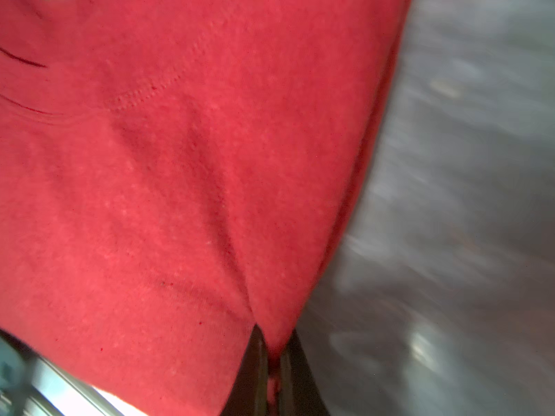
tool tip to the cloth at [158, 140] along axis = 3.9 cm
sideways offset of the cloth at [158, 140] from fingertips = left 5.0 cm
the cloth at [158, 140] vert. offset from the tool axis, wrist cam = up 6.6 cm
